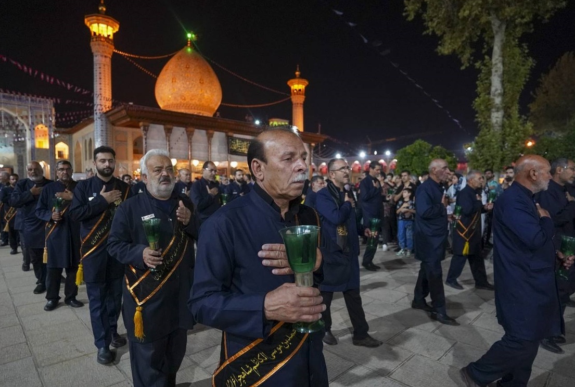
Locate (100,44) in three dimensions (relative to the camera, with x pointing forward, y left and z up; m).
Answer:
(26.66, 14.44, 11.52)

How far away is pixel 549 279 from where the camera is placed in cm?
278

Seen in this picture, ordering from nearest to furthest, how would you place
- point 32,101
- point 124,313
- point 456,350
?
point 124,313
point 456,350
point 32,101

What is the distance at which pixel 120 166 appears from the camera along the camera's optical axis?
11426 mm

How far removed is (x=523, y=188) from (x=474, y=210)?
335cm

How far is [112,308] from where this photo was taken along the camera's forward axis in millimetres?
3967

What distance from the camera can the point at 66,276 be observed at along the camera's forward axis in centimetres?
534

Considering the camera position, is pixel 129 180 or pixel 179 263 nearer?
pixel 179 263

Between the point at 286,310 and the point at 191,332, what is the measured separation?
367cm

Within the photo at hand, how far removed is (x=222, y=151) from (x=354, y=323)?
24054mm

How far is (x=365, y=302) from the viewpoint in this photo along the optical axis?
5380 millimetres

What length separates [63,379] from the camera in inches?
131

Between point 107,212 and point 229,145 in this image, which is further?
point 229,145

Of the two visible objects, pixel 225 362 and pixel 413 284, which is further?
pixel 413 284

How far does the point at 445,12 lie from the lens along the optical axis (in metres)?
13.6

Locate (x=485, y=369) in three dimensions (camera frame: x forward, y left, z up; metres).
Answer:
(2.82, -1.66, -1.47)

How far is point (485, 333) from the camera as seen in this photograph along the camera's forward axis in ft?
13.8

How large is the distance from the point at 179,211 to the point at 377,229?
2.96 m

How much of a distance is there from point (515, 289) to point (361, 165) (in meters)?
45.3

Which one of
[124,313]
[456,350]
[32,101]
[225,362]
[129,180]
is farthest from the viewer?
[32,101]

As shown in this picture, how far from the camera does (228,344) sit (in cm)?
157

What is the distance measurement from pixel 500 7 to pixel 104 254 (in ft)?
49.5

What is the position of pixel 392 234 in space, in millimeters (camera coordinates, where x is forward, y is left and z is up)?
(10291, -3181, -1251)
